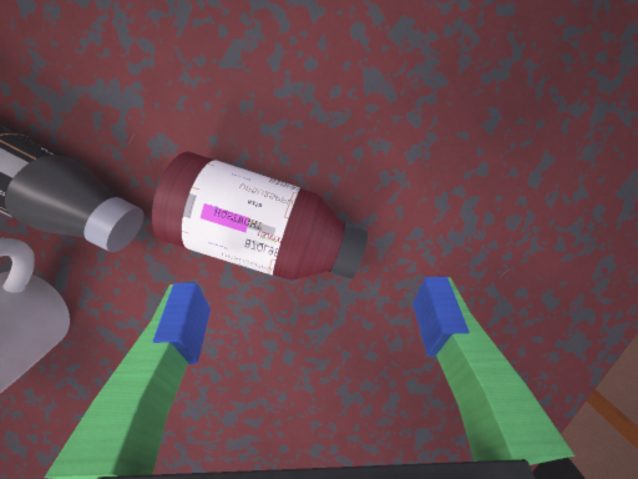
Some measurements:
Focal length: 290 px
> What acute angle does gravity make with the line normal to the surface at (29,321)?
83 deg.
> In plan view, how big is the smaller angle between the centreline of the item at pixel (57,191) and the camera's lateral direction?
29 deg.
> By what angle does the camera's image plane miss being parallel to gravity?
74 deg.
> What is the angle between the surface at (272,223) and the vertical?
71 deg.
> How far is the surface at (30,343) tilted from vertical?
7 deg.
